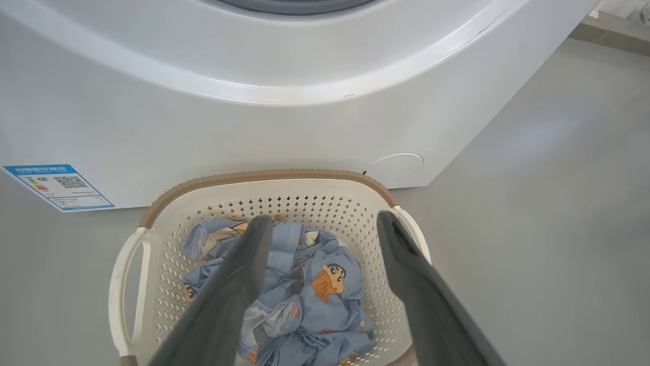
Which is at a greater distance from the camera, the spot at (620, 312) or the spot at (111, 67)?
spot at (620, 312)
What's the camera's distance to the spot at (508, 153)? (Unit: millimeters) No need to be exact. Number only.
619
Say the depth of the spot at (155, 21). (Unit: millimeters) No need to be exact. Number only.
184
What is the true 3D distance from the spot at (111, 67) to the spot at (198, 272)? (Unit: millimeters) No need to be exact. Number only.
214
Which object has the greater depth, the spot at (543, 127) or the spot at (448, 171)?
spot at (543, 127)
